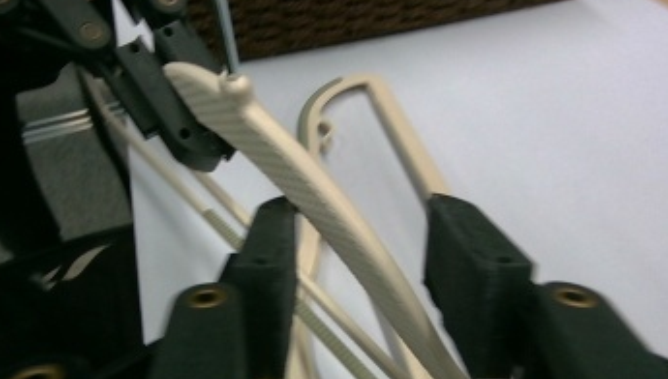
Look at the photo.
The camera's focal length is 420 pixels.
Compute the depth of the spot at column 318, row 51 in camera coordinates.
36.6 cm
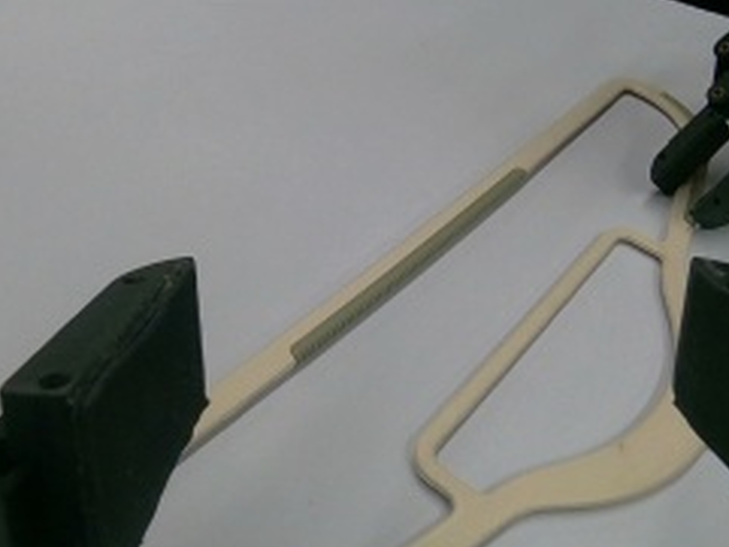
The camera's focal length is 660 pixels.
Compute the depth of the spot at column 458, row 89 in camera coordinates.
36.0 cm
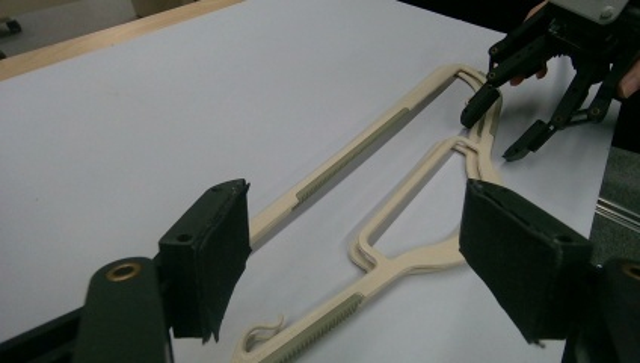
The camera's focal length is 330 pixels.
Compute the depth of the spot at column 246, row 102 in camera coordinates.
32.0 cm
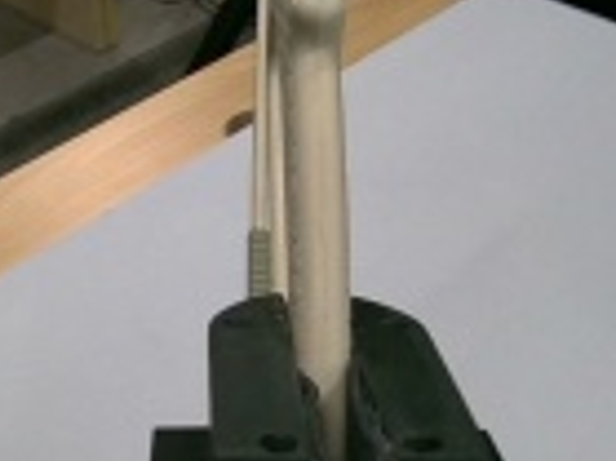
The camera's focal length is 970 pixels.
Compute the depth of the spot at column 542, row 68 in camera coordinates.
68.1 cm
